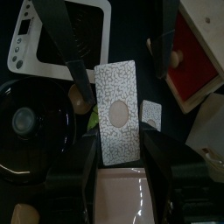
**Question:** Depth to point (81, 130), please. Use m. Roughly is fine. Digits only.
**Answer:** 0.24

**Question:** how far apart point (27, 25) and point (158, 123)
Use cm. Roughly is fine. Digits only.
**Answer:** 27

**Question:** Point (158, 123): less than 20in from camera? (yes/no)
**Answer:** yes

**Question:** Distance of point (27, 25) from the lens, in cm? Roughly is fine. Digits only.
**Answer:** 24

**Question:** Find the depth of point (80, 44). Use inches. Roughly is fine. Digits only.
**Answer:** 10

